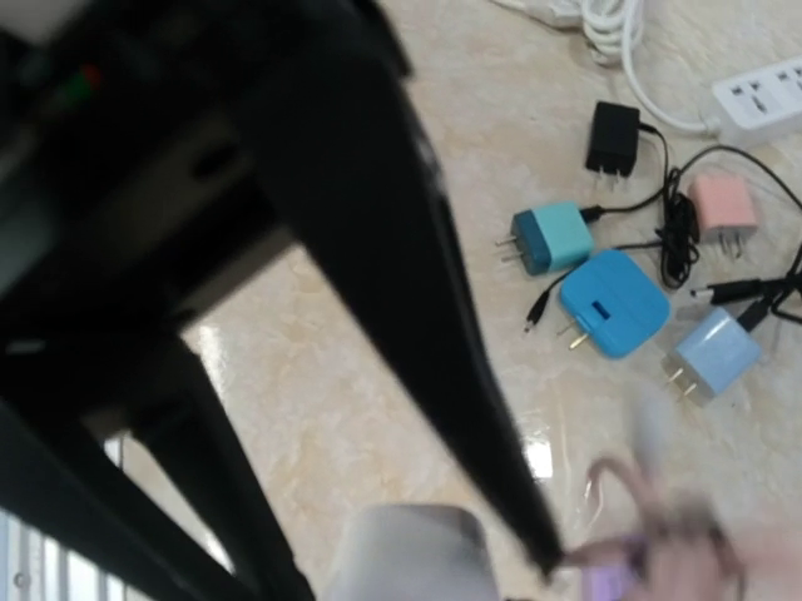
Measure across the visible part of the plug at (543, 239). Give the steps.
True span ≈ 5.0 cm
Edges: (516, 246), (588, 229)
Span in pixels = √((588 − 516)² + (246 − 229)²) = 74 px
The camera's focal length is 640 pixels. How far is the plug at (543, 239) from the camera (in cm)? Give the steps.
Depth = focal length × true span ÷ span in pixels = 640 × 5.0 ÷ 74 = 43.2 cm
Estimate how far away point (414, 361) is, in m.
0.08
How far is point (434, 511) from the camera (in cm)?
10.6
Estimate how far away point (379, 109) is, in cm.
7.0
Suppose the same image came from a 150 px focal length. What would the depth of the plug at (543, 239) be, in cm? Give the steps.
Depth = focal length × true span ÷ span in pixels = 150 × 5.0 ÷ 74 = 10.1 cm
